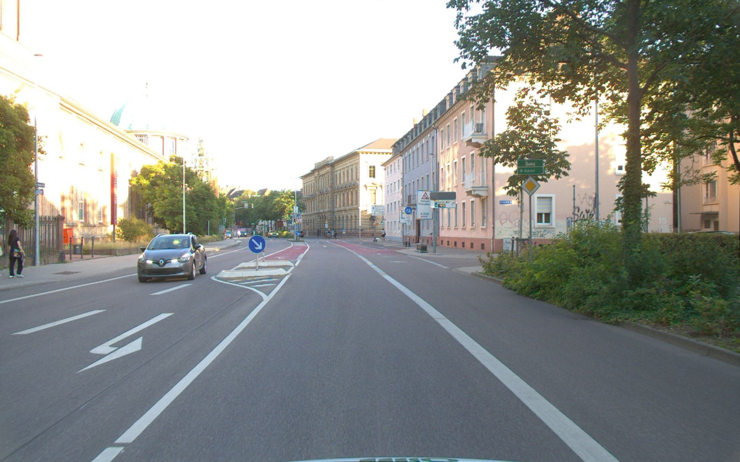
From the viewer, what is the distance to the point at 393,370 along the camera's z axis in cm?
695

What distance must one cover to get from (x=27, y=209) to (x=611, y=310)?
23.3 meters

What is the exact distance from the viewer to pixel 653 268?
11.4 meters

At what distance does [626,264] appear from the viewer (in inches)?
499

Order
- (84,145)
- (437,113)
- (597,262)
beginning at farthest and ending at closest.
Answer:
(437,113), (84,145), (597,262)

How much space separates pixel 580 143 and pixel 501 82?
27565mm

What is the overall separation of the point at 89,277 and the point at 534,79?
1747 centimetres

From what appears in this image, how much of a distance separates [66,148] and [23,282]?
26468 mm

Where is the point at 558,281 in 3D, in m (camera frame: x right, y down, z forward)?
(4.20, 1.20, 14.31)

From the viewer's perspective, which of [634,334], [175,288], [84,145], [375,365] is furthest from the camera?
[84,145]

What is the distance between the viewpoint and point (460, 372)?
6850 millimetres

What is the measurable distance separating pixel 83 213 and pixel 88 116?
283 inches

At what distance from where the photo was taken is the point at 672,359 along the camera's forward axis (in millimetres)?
7875

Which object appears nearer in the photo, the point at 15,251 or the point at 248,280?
the point at 248,280

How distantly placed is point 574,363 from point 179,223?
58765mm

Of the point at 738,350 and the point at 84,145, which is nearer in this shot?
the point at 738,350

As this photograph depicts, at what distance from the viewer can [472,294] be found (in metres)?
15.6

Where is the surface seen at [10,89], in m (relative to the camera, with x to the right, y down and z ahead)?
(-19.83, -7.15, 33.72)

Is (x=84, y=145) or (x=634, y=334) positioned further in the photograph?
(x=84, y=145)

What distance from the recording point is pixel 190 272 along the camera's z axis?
65.9 feet

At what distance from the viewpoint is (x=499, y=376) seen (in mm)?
6781

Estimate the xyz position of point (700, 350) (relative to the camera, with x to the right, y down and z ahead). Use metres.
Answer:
(4.48, 1.62, 8.60)

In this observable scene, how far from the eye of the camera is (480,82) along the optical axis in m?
16.1
